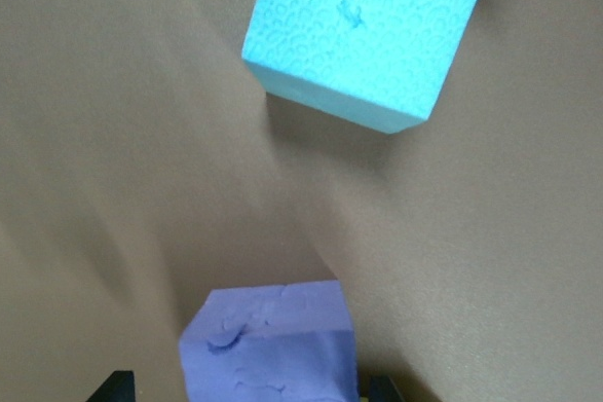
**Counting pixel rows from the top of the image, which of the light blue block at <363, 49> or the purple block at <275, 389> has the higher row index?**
The purple block.

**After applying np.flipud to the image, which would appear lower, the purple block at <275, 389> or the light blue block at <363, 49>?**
The light blue block.

